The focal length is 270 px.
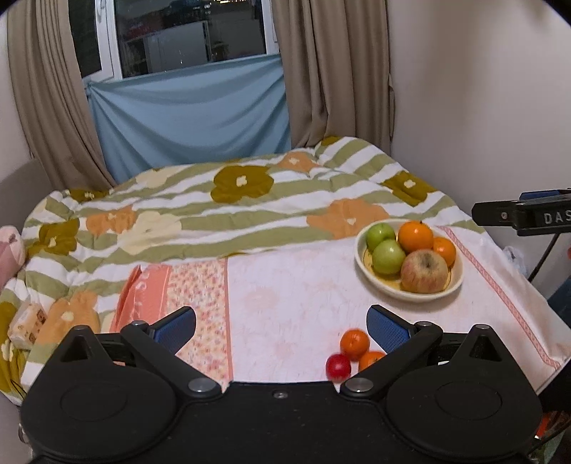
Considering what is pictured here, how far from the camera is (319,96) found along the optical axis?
3.815ft

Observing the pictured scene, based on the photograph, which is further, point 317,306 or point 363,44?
point 363,44

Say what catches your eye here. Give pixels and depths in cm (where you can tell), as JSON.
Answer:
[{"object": "small red fruit", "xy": [337, 367], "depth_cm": 27.9}, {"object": "tissue pack", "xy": [27, 321]}, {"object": "cream bowl", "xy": [364, 246], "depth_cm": 45.1}, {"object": "pink cloth", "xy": [286, 293], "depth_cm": 40.4}, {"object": "large reddish apple", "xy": [424, 270], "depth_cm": 32.9}, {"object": "flowered green-striped quilt", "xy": [228, 211], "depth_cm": 93.6}]

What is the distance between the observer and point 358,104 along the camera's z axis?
4.327 feet

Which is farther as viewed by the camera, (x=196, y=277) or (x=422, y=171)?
(x=422, y=171)

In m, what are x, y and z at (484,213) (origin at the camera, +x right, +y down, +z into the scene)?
(0.160, -0.027, 0.163)

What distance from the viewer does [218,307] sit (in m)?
0.390

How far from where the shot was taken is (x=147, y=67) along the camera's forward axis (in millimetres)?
1120

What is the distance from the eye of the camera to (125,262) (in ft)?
2.586

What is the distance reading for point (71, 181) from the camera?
1.175 meters

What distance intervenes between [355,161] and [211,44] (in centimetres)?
105.9

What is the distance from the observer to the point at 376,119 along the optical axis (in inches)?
55.01

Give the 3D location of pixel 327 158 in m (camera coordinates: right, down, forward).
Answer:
(0.231, -0.446, 1.259)

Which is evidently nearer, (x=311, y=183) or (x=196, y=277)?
(x=196, y=277)

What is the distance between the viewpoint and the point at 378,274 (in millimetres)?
411

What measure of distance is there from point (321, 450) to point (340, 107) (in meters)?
1.454

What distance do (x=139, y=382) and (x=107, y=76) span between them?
5.614 feet

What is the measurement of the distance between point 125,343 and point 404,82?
5.247ft
